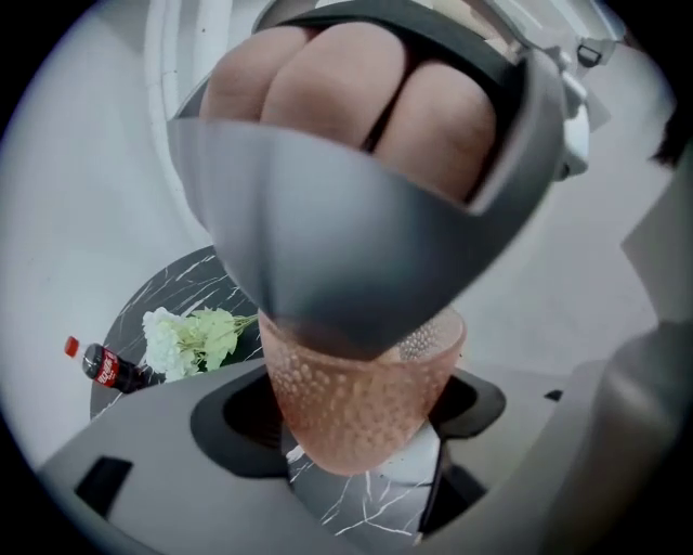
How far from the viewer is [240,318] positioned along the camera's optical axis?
9.33 inches

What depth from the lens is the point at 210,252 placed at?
393mm

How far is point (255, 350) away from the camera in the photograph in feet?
0.78

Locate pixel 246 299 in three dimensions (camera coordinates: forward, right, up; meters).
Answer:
(0.302, -0.211, -0.050)

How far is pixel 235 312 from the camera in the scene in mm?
278

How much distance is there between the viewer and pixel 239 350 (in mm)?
231

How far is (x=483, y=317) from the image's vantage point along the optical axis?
0.41 metres

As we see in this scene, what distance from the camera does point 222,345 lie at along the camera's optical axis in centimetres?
18.5

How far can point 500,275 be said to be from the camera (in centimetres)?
38.5

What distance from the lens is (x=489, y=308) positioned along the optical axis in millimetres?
400
